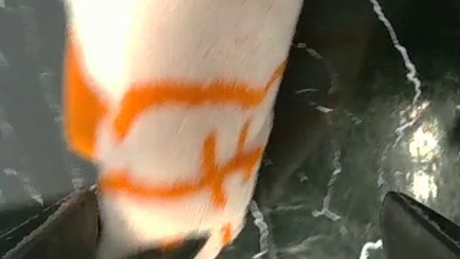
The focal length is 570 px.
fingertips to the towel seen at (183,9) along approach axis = 0.022 m
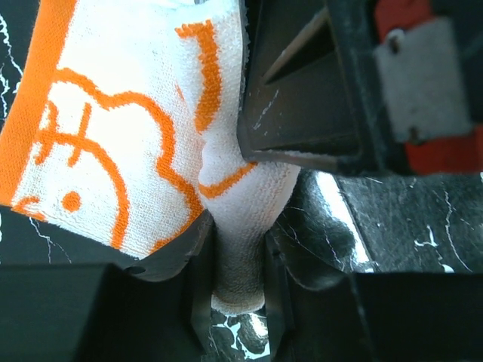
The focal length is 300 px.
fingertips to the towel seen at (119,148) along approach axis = 0.030 m
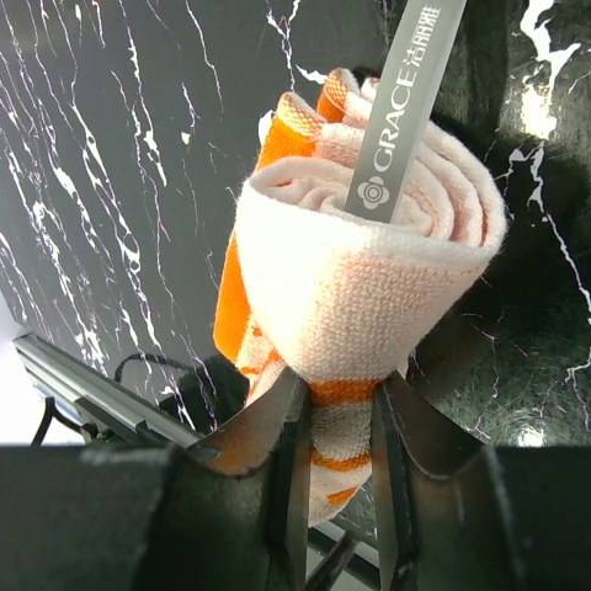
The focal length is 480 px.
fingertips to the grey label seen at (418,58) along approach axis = 0.041 m
